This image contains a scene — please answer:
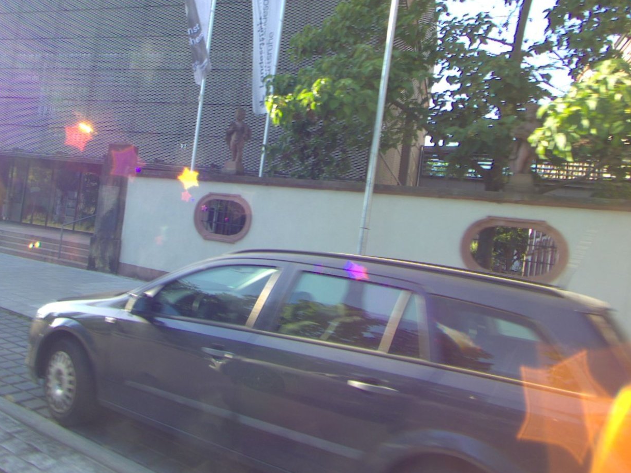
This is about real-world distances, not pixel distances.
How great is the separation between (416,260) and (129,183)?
273 inches

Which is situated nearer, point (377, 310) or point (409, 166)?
point (377, 310)

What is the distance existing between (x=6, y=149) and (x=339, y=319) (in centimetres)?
2007

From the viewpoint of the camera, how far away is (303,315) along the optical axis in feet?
10.8

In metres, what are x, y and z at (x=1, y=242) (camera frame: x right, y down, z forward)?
(-9.19, 0.19, 13.96)

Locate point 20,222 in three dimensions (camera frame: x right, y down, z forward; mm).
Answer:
(-12007, -555, 19489)

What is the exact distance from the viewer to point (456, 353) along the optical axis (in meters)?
2.66

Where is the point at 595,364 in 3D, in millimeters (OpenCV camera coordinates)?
(1268, 568, 2540)

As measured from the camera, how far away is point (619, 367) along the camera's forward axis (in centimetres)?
252

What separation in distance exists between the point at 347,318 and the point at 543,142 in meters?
4.32

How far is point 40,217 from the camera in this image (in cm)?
2029

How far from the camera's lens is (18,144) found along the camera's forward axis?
18.8 metres

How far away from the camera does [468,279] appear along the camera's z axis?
856 cm

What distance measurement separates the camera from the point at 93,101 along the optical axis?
1793 cm

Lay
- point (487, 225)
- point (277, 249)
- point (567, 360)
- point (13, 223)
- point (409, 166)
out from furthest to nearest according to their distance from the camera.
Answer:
point (409, 166)
point (13, 223)
point (277, 249)
point (487, 225)
point (567, 360)

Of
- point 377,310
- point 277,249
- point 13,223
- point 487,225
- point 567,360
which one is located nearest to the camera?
point 567,360

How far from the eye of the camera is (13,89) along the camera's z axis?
62.1 feet

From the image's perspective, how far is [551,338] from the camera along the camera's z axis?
8.32 ft

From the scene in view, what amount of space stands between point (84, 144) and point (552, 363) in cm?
1862

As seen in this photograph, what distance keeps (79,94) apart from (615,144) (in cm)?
1723

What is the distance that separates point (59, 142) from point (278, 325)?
18.4 metres

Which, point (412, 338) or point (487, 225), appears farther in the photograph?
point (487, 225)

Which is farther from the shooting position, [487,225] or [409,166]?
[409,166]
